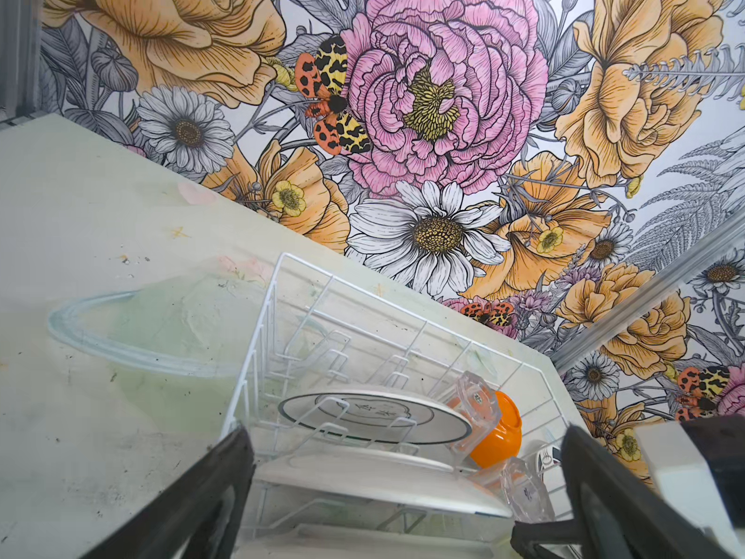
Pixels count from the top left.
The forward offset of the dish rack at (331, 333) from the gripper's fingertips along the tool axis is 12.2 inches.
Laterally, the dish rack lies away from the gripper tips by 4.3 inches left.
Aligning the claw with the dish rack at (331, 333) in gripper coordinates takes 4.3 inches left and 7.8 inches down.
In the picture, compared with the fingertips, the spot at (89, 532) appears lower.
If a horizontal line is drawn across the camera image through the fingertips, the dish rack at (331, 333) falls above it.
